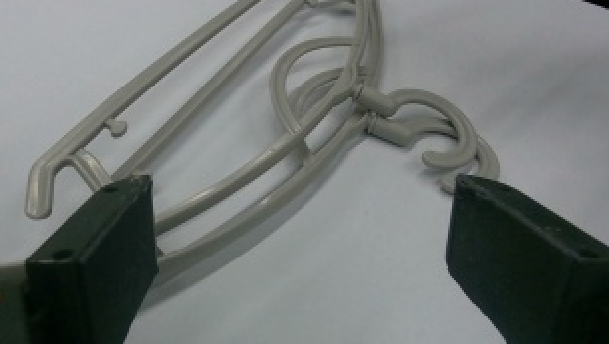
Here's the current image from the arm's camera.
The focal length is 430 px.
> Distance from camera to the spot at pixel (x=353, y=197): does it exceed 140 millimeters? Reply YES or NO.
YES
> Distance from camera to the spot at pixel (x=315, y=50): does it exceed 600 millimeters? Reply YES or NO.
NO
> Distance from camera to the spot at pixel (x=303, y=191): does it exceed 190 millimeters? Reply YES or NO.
YES
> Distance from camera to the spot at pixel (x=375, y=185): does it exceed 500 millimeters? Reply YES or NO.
NO
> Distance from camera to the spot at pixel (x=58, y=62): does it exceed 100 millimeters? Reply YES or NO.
YES
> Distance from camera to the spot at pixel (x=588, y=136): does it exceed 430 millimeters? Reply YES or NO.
NO
